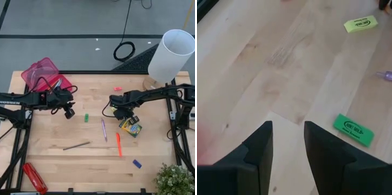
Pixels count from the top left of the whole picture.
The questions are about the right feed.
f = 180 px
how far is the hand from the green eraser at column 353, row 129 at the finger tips That's about 14.2 cm.
